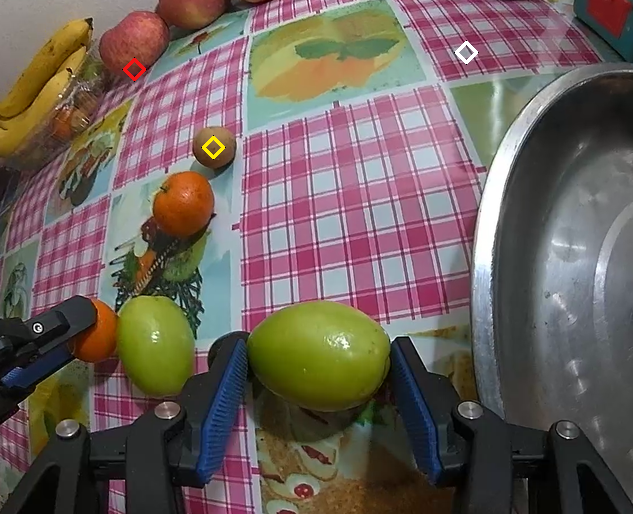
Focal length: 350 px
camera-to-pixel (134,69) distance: 29.1 cm
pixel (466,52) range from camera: 16.9 cm
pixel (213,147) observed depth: 18.4 cm
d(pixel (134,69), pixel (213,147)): 22.0 cm
